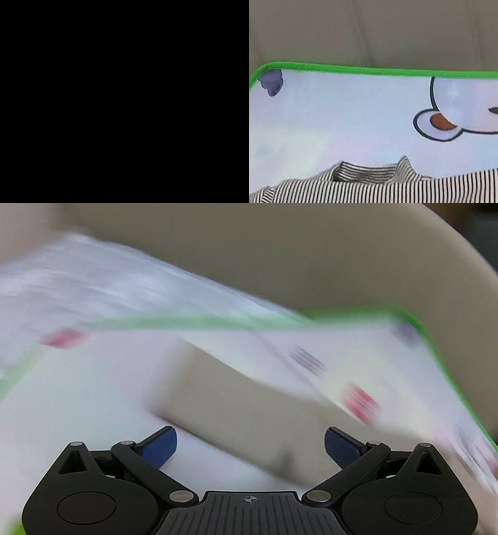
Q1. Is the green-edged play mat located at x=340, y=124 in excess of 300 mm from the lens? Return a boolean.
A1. True

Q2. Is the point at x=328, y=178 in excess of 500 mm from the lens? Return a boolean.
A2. False

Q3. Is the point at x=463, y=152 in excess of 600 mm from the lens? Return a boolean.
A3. False

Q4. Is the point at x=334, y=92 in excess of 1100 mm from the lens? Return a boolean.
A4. False

